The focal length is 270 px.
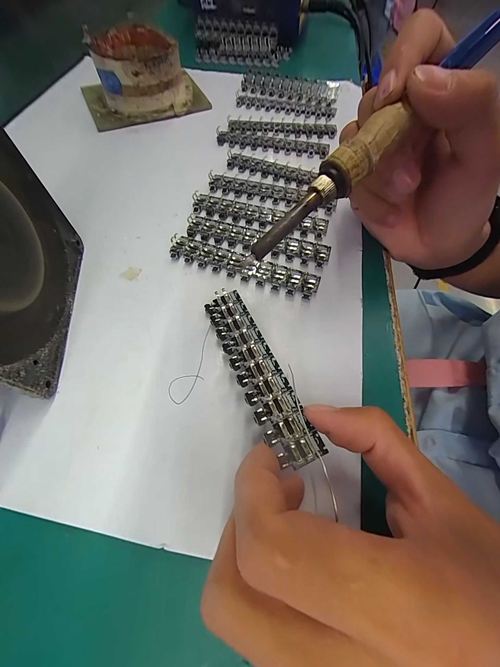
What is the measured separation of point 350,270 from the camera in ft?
0.646

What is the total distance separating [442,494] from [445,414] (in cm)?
19.6

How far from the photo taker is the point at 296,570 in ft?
0.229

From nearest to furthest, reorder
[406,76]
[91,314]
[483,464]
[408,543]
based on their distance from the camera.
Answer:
1. [408,543]
2. [406,76]
3. [91,314]
4. [483,464]

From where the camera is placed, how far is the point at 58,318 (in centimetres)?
17.2

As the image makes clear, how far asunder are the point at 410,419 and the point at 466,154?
14.1 centimetres

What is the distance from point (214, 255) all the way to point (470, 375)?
0.890 feet

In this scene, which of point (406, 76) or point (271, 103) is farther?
point (271, 103)

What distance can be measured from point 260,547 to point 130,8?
0.655 meters

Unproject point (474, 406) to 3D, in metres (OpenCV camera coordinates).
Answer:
(0.208, 0.068, 0.250)

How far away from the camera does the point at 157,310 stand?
181 millimetres

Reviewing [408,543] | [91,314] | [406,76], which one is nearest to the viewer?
[408,543]

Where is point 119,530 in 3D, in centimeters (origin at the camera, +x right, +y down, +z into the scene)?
(-5.9, 8.8, 12.1)

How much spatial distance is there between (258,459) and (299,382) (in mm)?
60

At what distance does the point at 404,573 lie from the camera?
2.63 inches

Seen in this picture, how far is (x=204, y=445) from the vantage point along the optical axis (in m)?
0.142

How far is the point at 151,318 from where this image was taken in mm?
178

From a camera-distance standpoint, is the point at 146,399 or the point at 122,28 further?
the point at 122,28

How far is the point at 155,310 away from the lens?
18.1 cm

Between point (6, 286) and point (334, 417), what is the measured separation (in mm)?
164

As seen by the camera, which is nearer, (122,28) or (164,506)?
(164,506)

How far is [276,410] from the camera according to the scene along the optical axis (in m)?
0.134

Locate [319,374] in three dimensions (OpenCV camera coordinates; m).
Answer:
(0.041, 0.024, 0.159)
